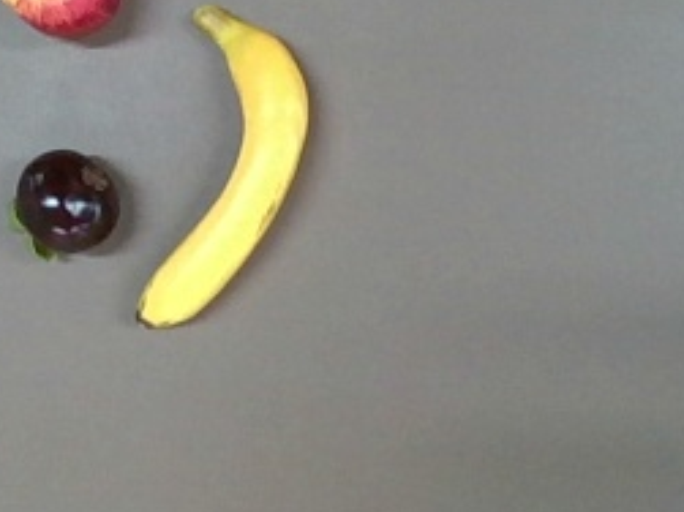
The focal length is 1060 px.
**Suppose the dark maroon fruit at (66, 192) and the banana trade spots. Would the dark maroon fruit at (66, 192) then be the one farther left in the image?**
no

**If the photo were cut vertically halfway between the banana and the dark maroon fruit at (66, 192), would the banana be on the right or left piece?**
right

